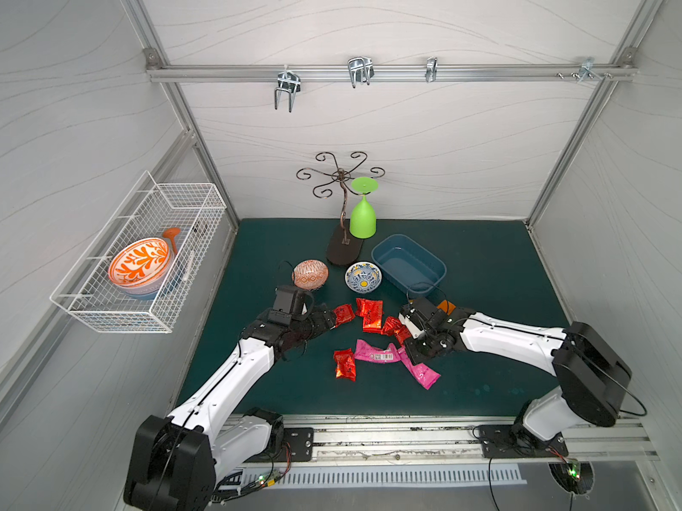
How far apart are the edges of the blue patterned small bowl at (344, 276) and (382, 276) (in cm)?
12.8
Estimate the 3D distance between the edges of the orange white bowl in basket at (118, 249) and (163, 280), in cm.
13.1
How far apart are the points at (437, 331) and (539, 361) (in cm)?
20.1
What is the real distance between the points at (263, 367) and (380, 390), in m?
0.39
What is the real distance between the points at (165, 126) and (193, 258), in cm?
44.0
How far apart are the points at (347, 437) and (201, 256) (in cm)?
55.8
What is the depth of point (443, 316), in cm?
69.8
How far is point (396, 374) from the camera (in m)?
0.86
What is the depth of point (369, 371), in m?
0.86
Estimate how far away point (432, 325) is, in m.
0.68
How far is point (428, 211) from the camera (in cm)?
123.2
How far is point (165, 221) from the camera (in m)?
0.80
